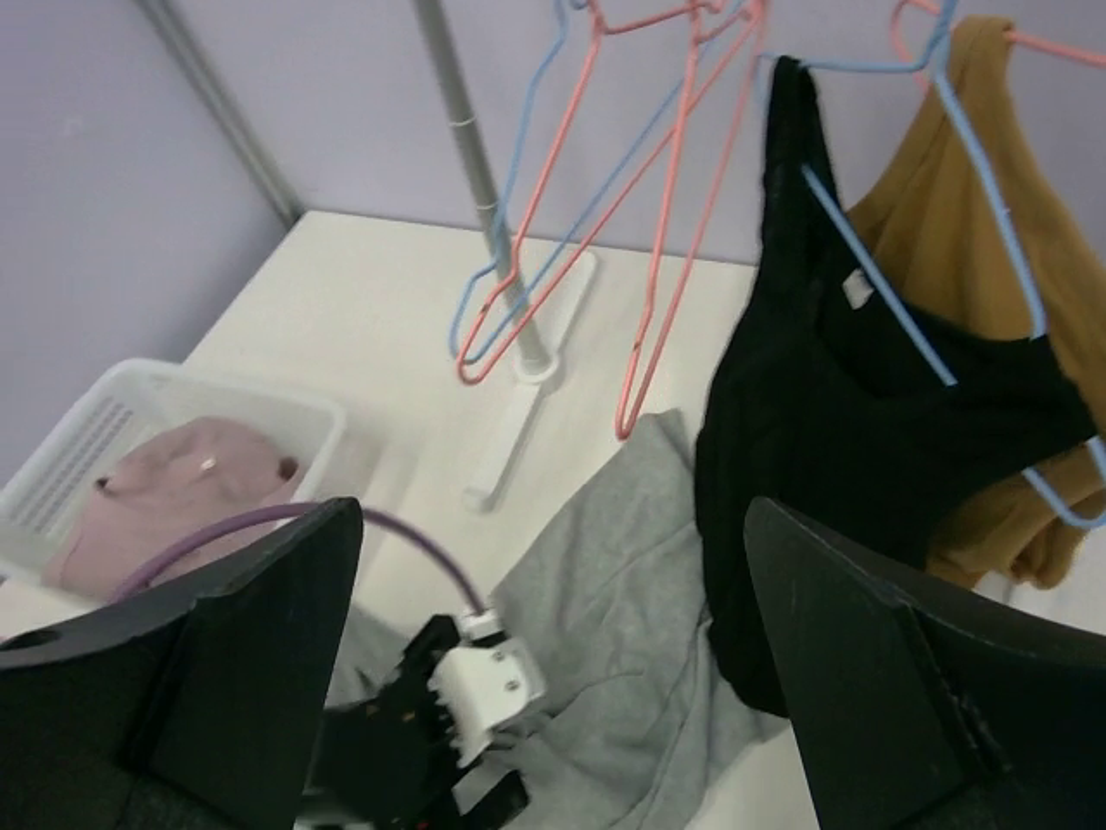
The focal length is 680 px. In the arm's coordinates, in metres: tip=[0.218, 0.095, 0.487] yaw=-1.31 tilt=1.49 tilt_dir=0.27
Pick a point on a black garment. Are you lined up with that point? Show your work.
Black garment: pixel (832, 419)
Going straight down, the gripper lands at: (676, 790)
Offset right in the picture ≈ 0.134 m
Offset up in the picture ≈ 0.187 m
Picture right, in the arm's axes = (cos(yaw), sin(yaw)) = (cos(-1.31), sin(-1.31)) = (0.258, -0.966)
Picture up, in the arm's axes = (-sin(yaw), cos(yaw)) = (0.966, 0.258)
Move = offset right · picture right + offset up · picture up = 0.134 · (0.258, -0.966) + 0.187 · (0.966, 0.258) = (0.215, -0.081) m
Target = tip + move = (0.218, 0.095) + (0.215, -0.081) = (0.433, 0.014) m
Distance to move = √(0.215² + (-0.081)²) = 0.230 m
Lined up (within 0.02 m)? 0.230 ≥ 0.02, so no
